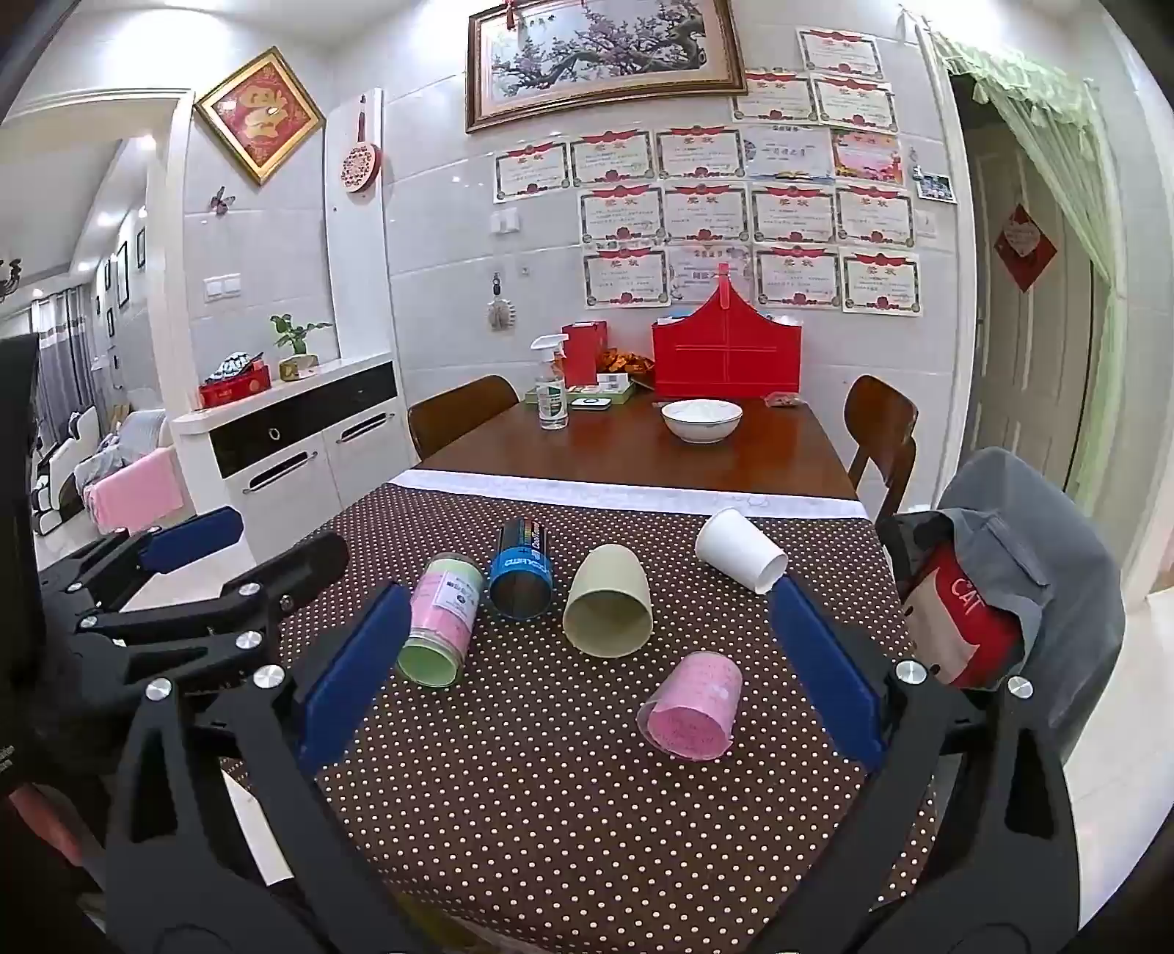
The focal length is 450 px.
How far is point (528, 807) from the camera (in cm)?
24.3
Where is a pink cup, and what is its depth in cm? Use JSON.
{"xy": [687, 717], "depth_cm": 26.5}
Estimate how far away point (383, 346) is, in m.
1.683
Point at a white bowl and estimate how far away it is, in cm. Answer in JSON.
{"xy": [703, 428], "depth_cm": 84.9}
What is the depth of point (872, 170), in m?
0.980
